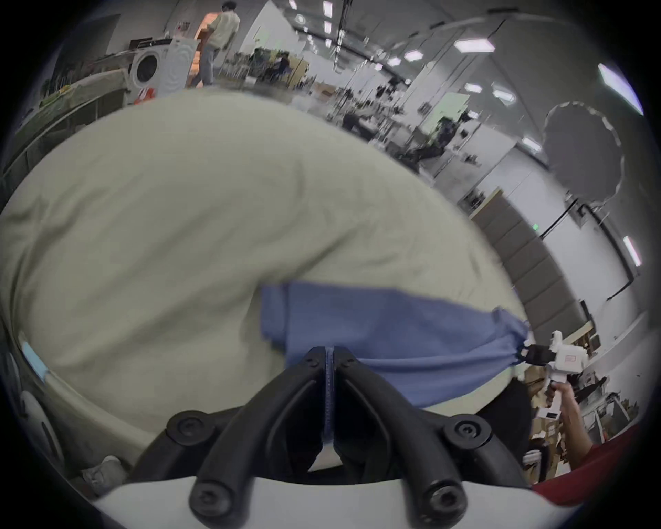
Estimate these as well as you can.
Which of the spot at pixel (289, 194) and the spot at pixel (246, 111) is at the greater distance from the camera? spot at pixel (246, 111)
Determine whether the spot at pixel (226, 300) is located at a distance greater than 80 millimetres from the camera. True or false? true
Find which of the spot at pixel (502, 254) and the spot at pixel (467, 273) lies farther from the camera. spot at pixel (502, 254)
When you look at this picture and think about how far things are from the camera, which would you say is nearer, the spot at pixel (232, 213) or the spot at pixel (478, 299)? spot at pixel (232, 213)
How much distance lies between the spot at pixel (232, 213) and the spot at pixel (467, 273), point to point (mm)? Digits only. 562
